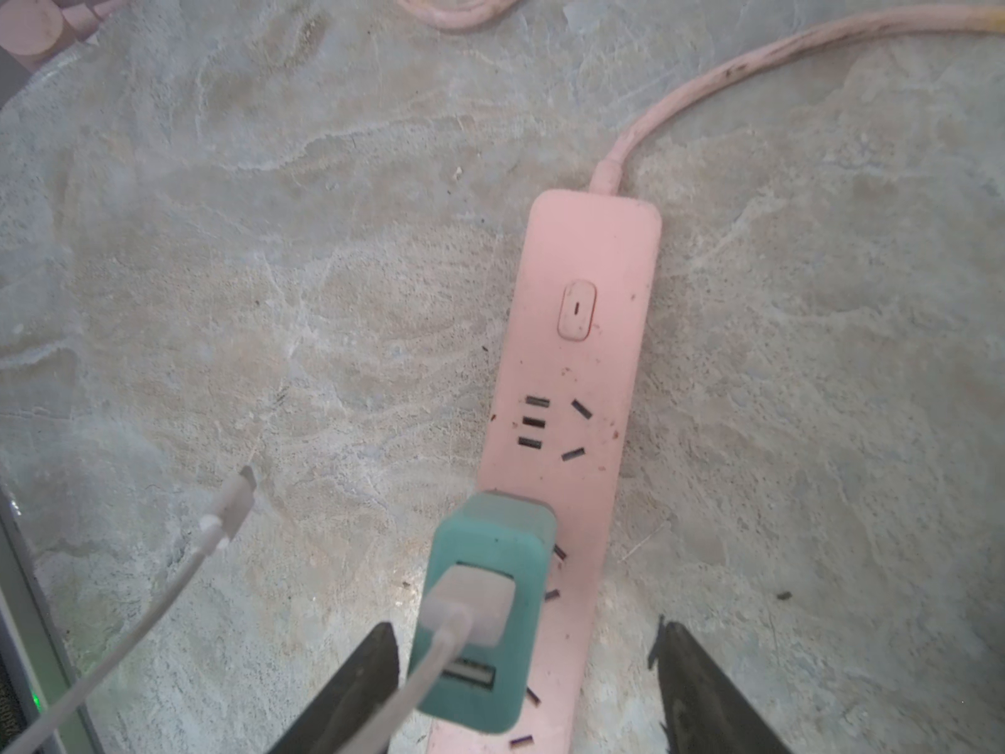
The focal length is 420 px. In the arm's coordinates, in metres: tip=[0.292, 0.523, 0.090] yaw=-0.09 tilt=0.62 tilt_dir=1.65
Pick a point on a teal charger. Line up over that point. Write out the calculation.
Teal charger: at (496, 543)
Where the gripper would land: (527, 641)
Error right in the picture ≈ -0.008 m
Error up in the picture ≈ 0.019 m
Picture right, in the arm's axes = (cos(yaw), sin(yaw)) = (cos(-0.09), sin(-0.09)) = (0.996, -0.090)
Picture up, in the arm's axes = (-sin(yaw), cos(yaw)) = (0.090, 0.996)
Move = error right * picture right + error up * picture up = -0.008 * (0.996, -0.090) + 0.019 * (0.090, 0.996) = (-0.006, 0.020) m
Target = tip + move = (0.292, 0.523) + (-0.006, 0.020) = (0.286, 0.543) m
Distance to move = sqrt((-0.006)^2 + 0.020^2) = 0.021 m
Lined up before moving (within 0.02 m)? 0.021 >= 0.02, so no
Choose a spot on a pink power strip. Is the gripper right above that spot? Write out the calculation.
Pink power strip: at (581, 261)
Where the gripper would land: (527, 641)
Error right in the picture ≈ 0.013 m
Error up in the picture ≈ 0.098 m
Picture right, in the arm's axes = (cos(yaw), sin(yaw)) = (cos(-0.09), sin(-0.09)) = (0.996, -0.090)
Picture up, in the arm's axes = (-sin(yaw), cos(yaw)) = (0.090, 0.996)
Move = error right * picture right + error up * picture up = 0.013 * (0.996, -0.090) + 0.098 * (0.090, 0.996) = (0.022, 0.096) m
Target = tip + move = (0.292, 0.523) + (0.022, 0.096) = (0.314, 0.619) m
Distance to move = sqrt(0.022^2 + 0.096^2) = 0.098 m
Lined up (within 0.02 m)? 0.098 >= 0.02, so no
